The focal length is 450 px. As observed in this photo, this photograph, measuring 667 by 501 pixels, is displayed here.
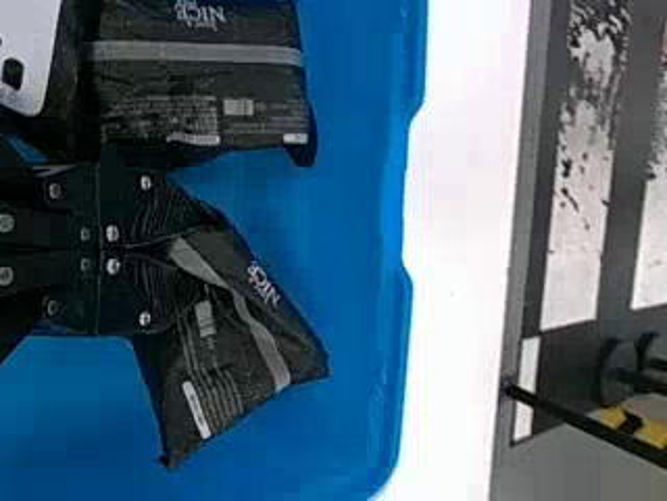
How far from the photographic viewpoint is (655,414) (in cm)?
203.2

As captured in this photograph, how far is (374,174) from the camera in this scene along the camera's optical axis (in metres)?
0.23

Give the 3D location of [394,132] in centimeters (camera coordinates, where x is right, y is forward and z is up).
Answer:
(3.0, 22.0, 5.8)

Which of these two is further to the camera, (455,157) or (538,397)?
(538,397)

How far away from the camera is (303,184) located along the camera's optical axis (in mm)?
266

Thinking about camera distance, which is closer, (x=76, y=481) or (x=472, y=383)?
(x=76, y=481)

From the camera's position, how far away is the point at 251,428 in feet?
0.84

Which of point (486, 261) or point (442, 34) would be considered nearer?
point (442, 34)

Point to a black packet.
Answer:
[242,343]

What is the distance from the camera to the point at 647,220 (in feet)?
6.86

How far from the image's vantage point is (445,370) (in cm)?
36.5

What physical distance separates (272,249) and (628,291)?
230.9 centimetres

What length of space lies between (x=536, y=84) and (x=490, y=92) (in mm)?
1383

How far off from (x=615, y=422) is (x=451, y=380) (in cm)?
218.7

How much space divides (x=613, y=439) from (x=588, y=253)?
0.79m

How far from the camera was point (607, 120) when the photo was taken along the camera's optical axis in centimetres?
179.9

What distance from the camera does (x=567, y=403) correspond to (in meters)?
1.93

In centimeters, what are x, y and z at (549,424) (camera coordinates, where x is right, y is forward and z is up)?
(89.7, 185.0, -72.6)
